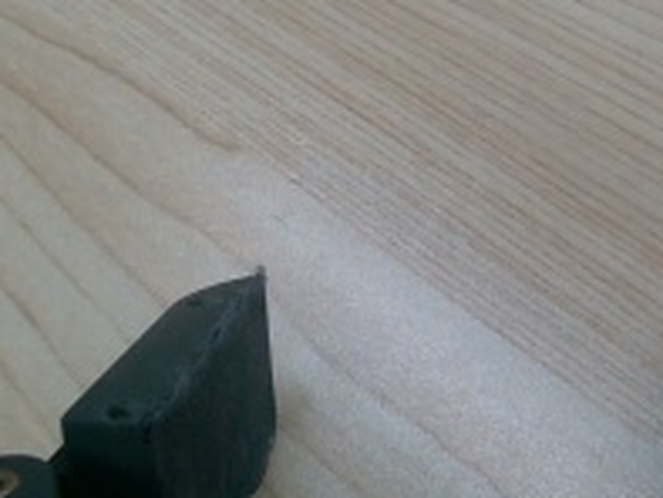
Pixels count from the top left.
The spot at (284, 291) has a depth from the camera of 119 mm.
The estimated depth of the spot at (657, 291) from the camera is 109 mm.
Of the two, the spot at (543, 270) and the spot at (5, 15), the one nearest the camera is the spot at (543, 270).
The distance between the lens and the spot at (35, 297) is 125 mm.
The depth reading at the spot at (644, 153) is 124 mm.
